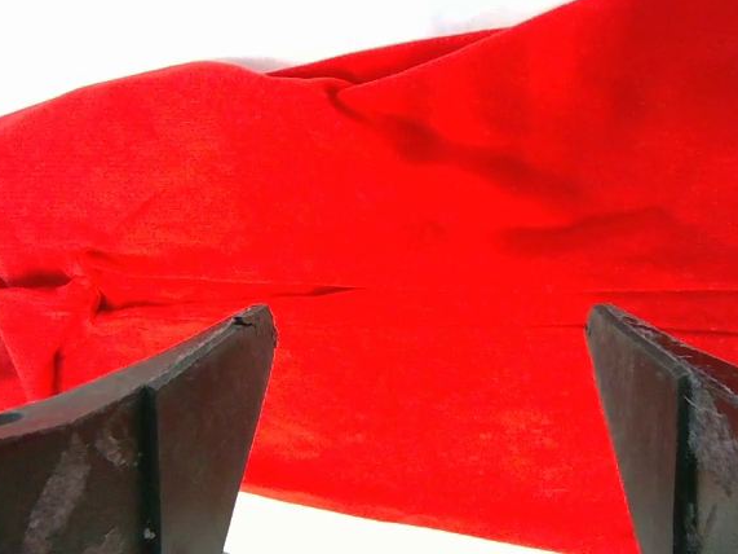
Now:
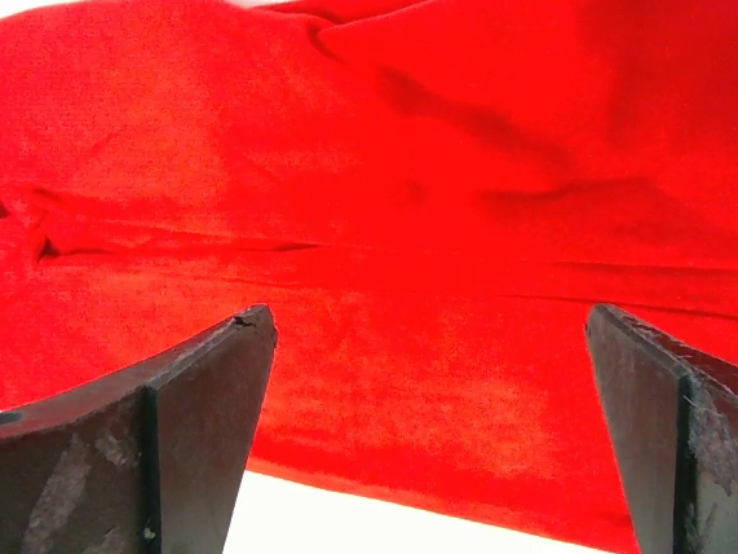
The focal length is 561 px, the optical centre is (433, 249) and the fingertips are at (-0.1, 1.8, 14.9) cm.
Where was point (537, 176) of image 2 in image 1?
[550, 213]
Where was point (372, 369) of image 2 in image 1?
[411, 402]
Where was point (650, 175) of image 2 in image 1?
[661, 205]
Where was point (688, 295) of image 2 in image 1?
[712, 317]
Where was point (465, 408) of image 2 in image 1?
[504, 435]
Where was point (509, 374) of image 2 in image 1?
[544, 401]
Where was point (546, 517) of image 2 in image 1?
[590, 539]
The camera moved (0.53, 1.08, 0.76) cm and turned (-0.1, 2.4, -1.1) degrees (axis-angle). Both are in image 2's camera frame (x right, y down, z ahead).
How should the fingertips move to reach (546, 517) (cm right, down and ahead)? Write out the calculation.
In image 1: (590, 539)
Lens distortion: small, but the point shifts too little to triangulate reliably
Estimated depth: about 22.5 cm
Right of the camera = (x - centre x) * depth / focal length = (546 - 433) * 22.5 / 561 = 4.5 cm
Down from the camera = (y - centre y) * depth / focal length = (517 - 249) * 22.5 / 561 = 10.7 cm
From the fingertips = (right, down, depth) - fingertips = (4.5, 10.7, 22.5) - (-0.1, 1.8, 14.9) = (4.6, 8.9, 7.6) cm
Between the fingers? no
